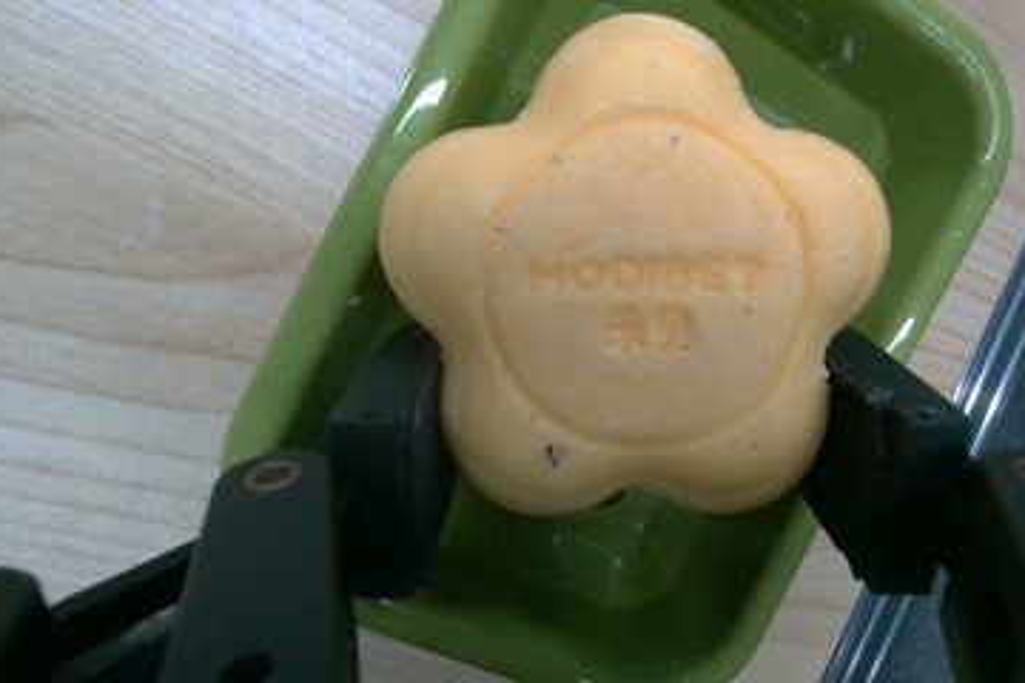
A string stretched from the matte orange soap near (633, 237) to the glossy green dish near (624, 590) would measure 8.4 cm.
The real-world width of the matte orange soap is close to 6.1 cm.
